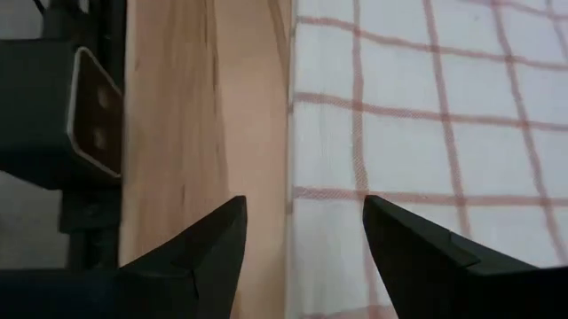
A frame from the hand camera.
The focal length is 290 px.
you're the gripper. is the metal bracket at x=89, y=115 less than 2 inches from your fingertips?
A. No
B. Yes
A.
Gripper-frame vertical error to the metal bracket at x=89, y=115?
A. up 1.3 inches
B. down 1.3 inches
A.
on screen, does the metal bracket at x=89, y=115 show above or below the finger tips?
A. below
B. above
B.
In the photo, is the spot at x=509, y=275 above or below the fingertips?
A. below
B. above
A.
